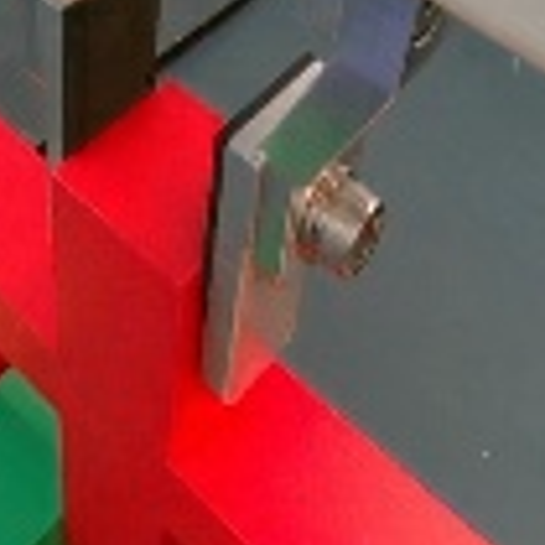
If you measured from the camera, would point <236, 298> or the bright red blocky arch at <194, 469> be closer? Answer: Point <236, 298>.
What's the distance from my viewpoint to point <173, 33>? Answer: 463 millimeters.
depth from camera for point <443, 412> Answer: 336 millimeters.
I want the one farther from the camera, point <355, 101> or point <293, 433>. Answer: Point <293, 433>.
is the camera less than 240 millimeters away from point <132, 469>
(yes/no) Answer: Yes.
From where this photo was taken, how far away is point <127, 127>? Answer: 145 millimeters.
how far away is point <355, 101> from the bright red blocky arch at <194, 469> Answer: 59 millimeters.
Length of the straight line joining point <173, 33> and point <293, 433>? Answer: 335 millimeters.
